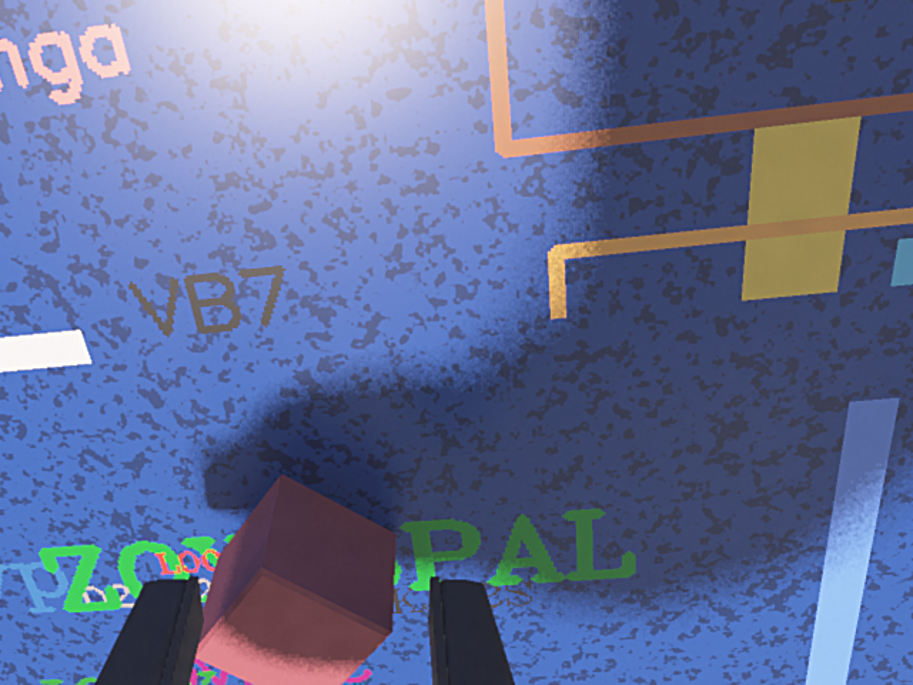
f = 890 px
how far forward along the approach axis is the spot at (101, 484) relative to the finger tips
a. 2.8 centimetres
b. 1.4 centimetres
a
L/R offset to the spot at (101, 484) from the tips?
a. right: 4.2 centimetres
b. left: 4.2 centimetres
b
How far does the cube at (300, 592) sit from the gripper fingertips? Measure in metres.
0.003 metres
